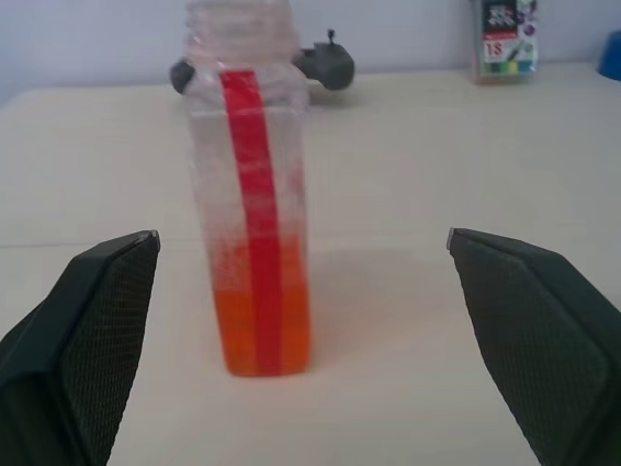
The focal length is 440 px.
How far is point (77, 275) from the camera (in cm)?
7.3
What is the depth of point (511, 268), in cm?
7.7
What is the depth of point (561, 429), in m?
0.065
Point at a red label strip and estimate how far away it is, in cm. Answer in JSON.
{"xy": [241, 92], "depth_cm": 16.1}
